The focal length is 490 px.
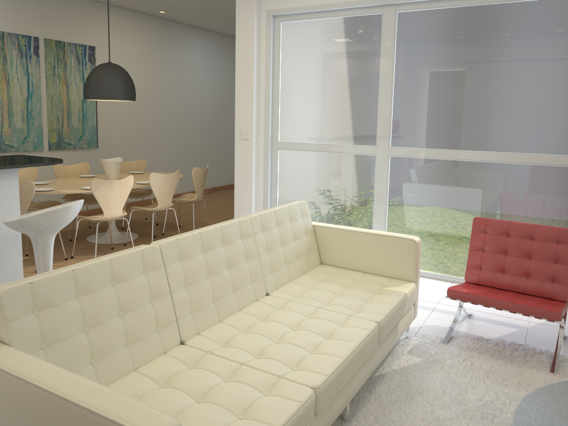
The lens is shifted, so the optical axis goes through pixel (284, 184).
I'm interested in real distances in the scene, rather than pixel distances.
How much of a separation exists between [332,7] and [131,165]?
3751mm

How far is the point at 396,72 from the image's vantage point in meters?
4.81

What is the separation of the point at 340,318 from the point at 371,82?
2883 millimetres

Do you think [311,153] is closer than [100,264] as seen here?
No

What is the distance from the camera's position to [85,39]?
23.4 feet

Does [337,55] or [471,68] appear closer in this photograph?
[471,68]

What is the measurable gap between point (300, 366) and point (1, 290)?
4.13ft

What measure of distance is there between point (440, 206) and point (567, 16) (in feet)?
6.32

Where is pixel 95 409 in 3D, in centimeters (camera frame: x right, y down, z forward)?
(-52, 61, 134)

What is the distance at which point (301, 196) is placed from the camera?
216 inches

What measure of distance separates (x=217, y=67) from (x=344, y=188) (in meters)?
5.58

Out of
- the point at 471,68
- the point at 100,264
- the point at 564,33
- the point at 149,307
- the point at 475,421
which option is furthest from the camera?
the point at 471,68

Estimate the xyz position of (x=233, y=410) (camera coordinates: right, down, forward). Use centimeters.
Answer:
(-19, 86, 187)

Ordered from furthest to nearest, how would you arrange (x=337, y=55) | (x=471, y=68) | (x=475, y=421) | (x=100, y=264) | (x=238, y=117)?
(x=238, y=117)
(x=337, y=55)
(x=471, y=68)
(x=475, y=421)
(x=100, y=264)

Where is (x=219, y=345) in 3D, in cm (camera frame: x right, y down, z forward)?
(-31, 79, 241)

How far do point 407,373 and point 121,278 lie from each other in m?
1.86

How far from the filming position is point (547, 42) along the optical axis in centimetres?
415

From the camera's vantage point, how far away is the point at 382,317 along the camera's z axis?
2771 millimetres

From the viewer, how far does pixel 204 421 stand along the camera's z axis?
5.86 ft

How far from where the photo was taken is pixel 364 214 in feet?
16.9

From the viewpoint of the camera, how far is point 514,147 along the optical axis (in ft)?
14.3

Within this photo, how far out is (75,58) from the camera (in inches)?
276

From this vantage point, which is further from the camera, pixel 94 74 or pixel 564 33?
pixel 94 74
